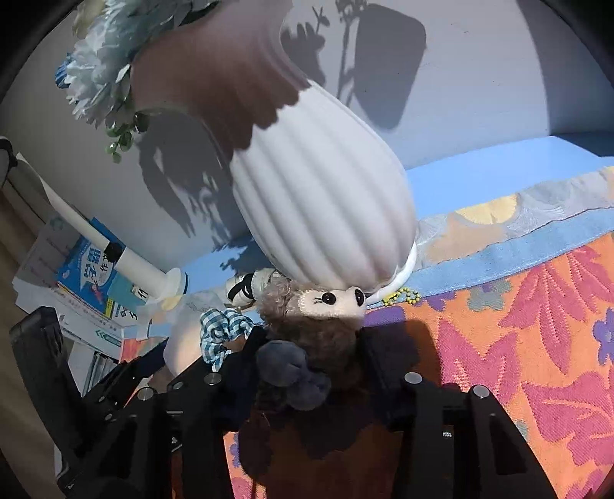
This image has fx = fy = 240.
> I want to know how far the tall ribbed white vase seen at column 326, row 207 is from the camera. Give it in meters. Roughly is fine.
0.09 meters
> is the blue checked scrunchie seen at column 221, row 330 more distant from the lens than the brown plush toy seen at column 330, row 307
yes
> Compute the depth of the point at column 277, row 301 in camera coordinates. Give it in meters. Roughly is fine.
0.11 meters
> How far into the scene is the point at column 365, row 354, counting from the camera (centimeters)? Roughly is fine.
10 centimeters
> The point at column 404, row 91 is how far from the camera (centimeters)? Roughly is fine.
14 centimeters
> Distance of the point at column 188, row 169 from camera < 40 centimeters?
yes
